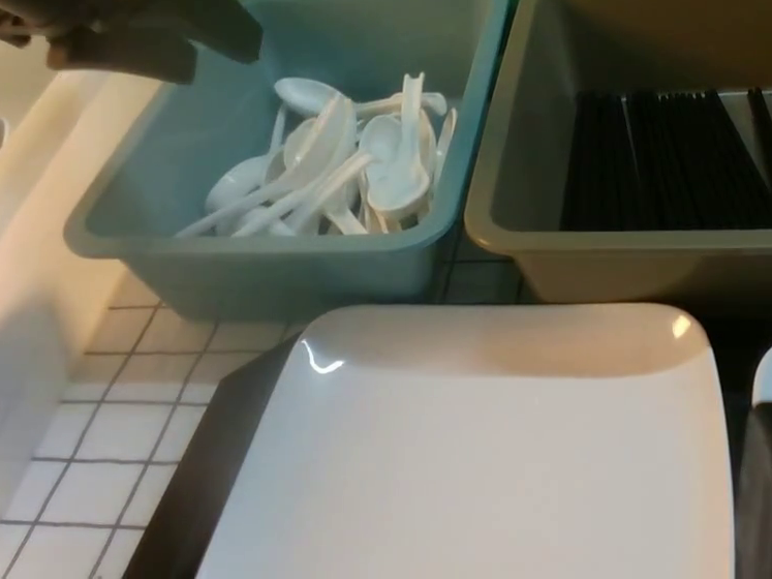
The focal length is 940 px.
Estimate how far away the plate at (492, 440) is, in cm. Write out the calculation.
True size ≈ 24.3 cm
Edges: (253, 441), (727, 441)
Apparent size = 727 − 253 = 474 px
Depth = focal length × true size ÷ apparent size = 940 × 24.3 ÷ 474 = 48.2 cm
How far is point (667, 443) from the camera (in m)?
0.470
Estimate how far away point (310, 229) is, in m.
0.600
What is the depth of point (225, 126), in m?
0.682
